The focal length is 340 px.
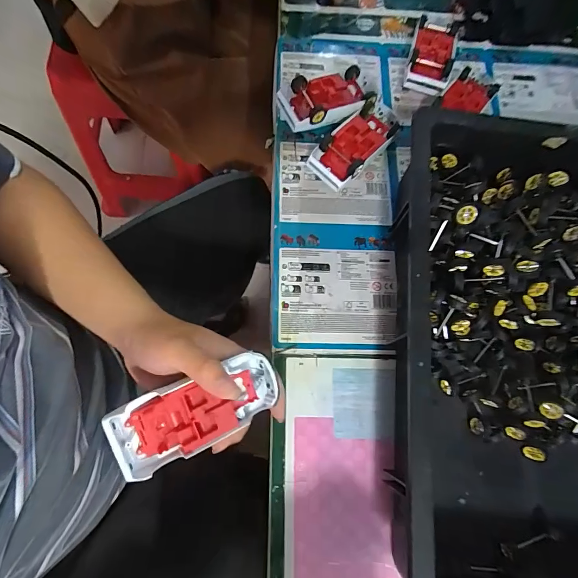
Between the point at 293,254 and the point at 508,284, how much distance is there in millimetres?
212

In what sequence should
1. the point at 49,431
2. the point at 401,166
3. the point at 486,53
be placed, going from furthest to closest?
the point at 486,53
the point at 401,166
the point at 49,431

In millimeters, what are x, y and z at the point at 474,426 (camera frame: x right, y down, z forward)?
(183, 137, 337)

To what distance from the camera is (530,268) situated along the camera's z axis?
0.32 meters

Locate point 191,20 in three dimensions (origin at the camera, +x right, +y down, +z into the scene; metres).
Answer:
(-0.174, -0.475, 0.636)

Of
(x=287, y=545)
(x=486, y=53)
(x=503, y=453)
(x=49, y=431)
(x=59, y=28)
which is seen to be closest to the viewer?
(x=49, y=431)

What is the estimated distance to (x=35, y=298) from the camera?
33.2 cm

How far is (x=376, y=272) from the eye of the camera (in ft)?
1.31

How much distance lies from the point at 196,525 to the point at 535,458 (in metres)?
0.37

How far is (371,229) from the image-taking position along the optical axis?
0.41 m

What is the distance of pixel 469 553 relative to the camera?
0.31 meters

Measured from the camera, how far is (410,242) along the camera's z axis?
1.303 feet

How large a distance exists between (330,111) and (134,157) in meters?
1.08

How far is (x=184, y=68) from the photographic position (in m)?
0.64

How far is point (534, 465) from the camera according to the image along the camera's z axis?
346 millimetres

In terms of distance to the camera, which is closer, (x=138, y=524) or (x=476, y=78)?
(x=138, y=524)

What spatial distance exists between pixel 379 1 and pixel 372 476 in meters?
0.63

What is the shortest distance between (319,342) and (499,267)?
0.592 feet

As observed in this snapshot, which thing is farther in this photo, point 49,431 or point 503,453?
point 503,453

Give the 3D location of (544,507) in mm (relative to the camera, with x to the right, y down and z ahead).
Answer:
(250, 216, 332)

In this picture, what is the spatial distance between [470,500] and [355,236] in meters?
0.29

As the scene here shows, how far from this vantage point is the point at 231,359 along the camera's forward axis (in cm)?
28.5
